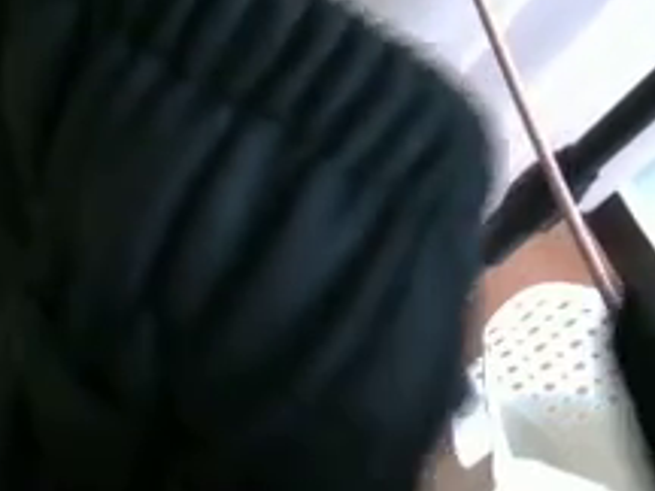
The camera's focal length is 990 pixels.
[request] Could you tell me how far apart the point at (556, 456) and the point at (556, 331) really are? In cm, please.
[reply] 21.1
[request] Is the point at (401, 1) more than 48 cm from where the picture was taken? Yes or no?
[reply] yes
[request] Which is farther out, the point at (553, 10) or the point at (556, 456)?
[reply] point at (556, 456)
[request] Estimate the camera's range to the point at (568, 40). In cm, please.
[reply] 106.1
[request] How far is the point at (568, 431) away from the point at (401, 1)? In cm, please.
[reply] 75.9
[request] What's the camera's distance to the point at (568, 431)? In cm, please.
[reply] 138.4
